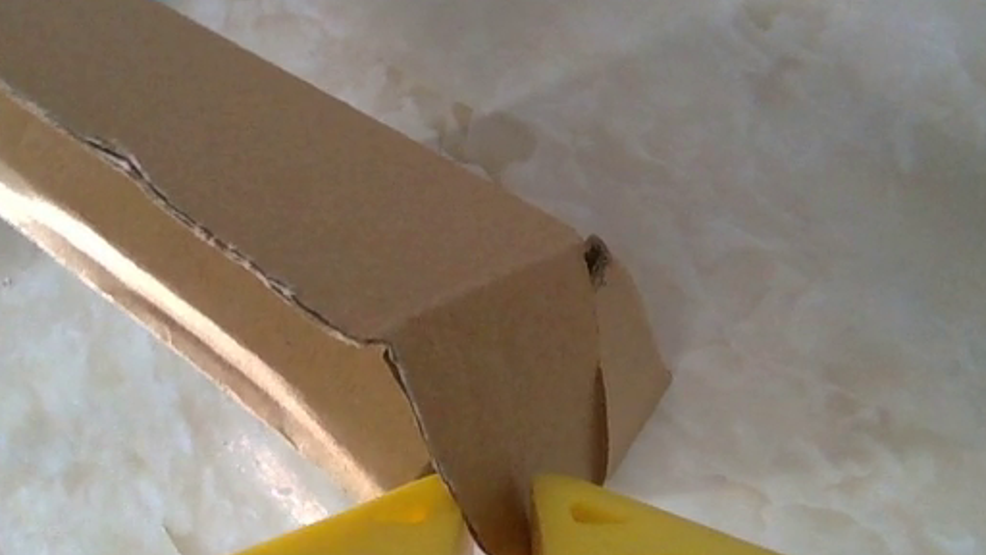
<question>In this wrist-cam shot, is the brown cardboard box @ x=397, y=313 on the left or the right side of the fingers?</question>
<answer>left</answer>
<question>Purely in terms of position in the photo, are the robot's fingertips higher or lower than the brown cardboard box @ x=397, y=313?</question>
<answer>lower</answer>
